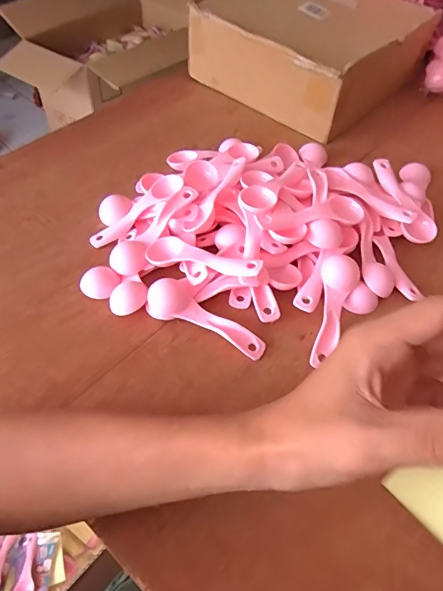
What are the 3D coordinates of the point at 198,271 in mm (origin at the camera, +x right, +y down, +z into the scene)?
(-20, -22, 397)

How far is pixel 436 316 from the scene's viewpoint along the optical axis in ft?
0.653

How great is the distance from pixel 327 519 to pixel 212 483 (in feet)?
0.355

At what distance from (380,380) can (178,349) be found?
0.664ft

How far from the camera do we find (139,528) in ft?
0.925

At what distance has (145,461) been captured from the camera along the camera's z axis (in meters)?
0.230

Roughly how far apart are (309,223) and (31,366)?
27.4 cm

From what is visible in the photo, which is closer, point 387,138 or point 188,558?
point 188,558

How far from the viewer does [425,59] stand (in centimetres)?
69.5

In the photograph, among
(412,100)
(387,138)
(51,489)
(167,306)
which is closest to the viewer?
(51,489)

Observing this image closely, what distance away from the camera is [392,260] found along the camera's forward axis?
0.435 meters

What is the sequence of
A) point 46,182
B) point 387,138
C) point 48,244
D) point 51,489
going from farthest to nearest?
point 387,138
point 46,182
point 48,244
point 51,489

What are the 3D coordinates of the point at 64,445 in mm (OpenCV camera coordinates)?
(-88, 84, 245)

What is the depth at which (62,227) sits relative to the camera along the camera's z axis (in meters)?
0.460

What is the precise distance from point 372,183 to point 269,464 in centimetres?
36.5

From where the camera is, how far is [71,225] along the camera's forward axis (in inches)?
18.33

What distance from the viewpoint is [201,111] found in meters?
0.641

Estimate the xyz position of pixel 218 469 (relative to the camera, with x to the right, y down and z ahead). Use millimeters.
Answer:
(-2, 88, 222)

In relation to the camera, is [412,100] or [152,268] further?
[412,100]

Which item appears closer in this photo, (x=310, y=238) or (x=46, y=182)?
(x=310, y=238)

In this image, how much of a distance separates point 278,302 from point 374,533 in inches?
7.47

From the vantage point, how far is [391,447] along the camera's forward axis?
169 millimetres

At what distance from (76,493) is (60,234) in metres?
0.287
